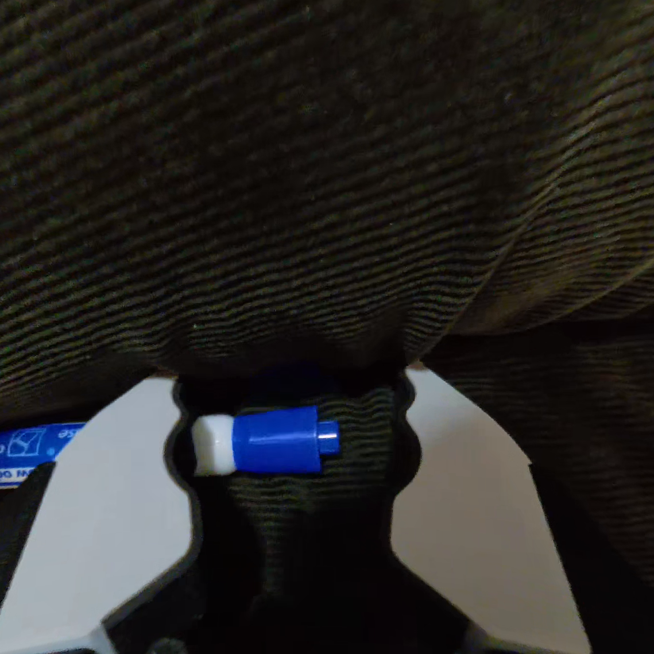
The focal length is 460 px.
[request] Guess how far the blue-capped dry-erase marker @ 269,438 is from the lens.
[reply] around 0.112 m
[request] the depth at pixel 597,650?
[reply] around 0.057 m
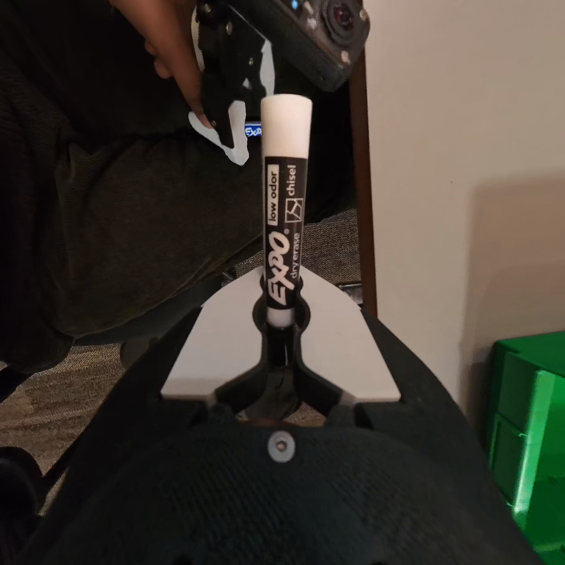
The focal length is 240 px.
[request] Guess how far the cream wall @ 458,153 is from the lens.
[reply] around 0.180 m
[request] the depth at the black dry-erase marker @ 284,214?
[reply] around 0.093 m
